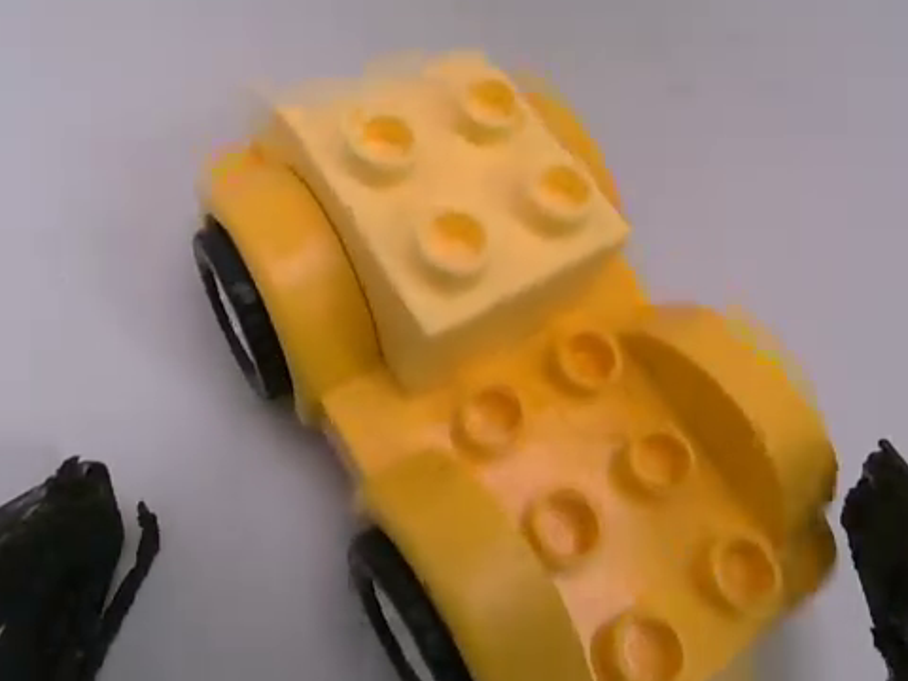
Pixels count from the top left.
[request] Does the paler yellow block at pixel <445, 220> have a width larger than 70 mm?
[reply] Nope.
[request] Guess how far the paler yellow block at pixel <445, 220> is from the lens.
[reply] Looks like 91 mm.
